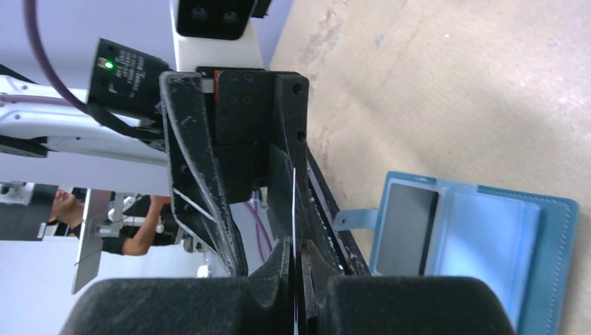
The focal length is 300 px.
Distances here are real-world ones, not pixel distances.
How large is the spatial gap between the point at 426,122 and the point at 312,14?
347 mm

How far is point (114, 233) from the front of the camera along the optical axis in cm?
120.7

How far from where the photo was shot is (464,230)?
0.21 metres

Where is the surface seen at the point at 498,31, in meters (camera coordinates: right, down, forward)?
(0.149, -0.105, 0.225)

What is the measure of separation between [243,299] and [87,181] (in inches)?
42.06

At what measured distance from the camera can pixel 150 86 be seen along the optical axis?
0.25m

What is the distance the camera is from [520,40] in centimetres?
21.1

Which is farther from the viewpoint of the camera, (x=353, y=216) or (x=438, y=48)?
(x=353, y=216)

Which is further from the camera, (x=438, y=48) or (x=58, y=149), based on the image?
(x=58, y=149)

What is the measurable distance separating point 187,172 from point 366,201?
7.97 inches

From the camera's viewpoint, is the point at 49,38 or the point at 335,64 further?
the point at 49,38

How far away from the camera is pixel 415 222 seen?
0.26m

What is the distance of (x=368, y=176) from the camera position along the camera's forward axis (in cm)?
33.5

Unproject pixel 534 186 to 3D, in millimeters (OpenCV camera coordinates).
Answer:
(149, 10, 191)

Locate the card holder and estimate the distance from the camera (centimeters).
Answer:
[488, 237], 19.4 centimeters

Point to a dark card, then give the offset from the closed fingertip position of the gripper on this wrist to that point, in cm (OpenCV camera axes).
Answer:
(408,227), offset (9.5, 1.3, 11.6)

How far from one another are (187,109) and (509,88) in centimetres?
21.8

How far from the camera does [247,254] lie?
63.1cm

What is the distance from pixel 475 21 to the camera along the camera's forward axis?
243mm
